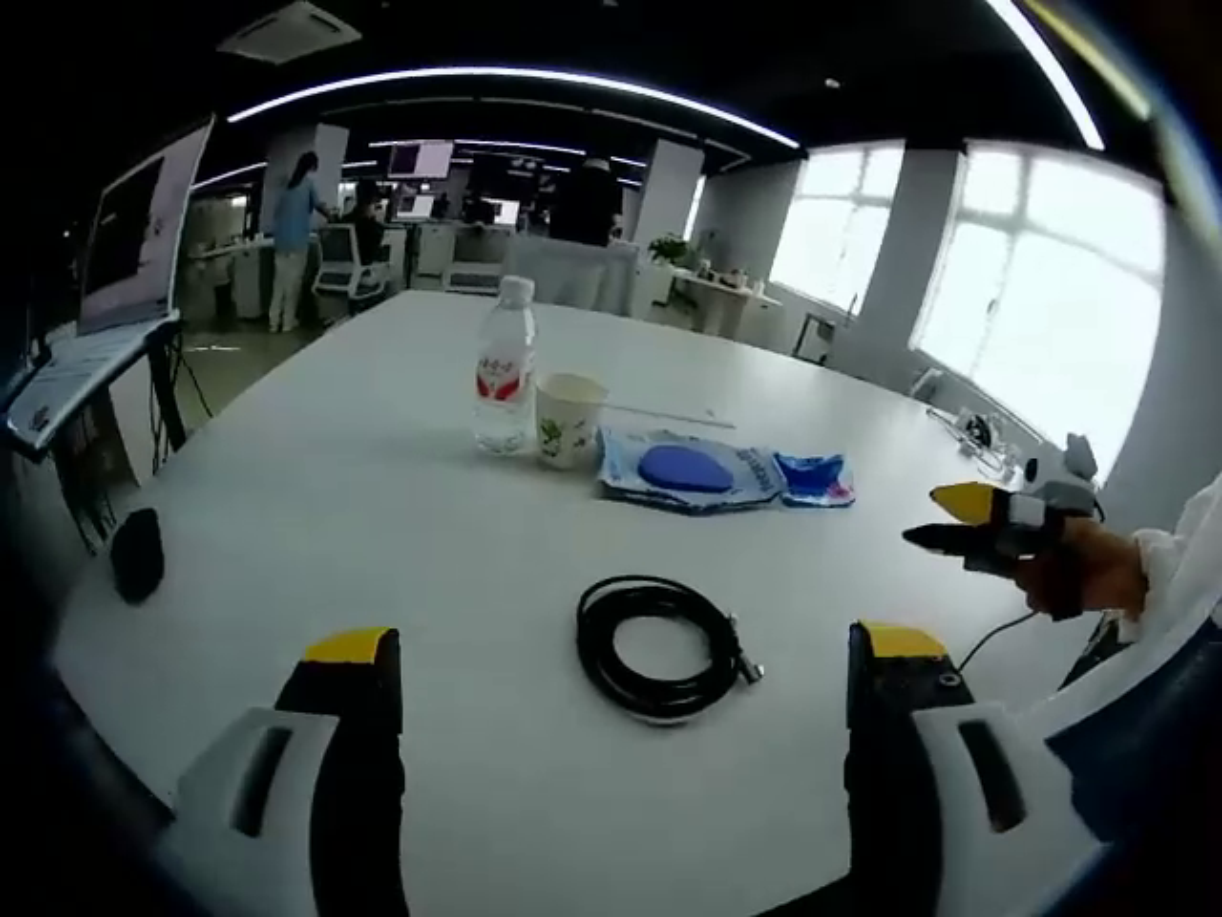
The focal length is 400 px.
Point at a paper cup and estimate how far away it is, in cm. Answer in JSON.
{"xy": [566, 411], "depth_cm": 36.5}
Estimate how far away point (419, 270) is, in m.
4.028
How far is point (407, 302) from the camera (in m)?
0.858
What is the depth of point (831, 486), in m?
0.499
